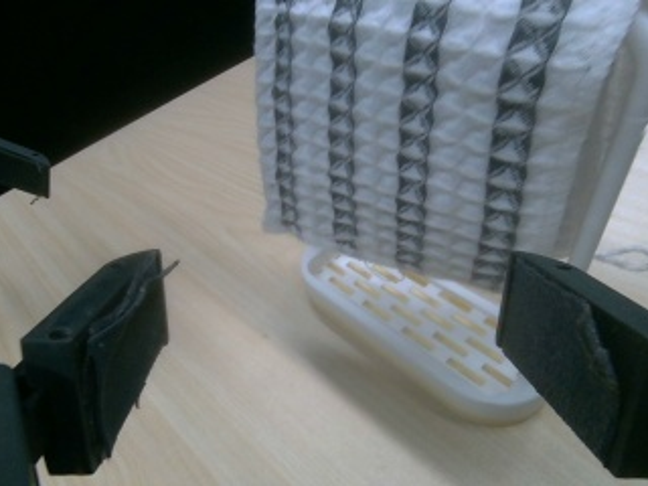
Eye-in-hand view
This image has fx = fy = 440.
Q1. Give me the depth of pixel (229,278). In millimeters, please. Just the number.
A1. 333

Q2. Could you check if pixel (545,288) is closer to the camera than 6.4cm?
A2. no

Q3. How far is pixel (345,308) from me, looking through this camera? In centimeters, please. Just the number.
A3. 26.8

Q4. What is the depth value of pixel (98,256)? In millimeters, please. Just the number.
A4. 374

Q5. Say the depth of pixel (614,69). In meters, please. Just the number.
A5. 0.121

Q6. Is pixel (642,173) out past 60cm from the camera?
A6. no

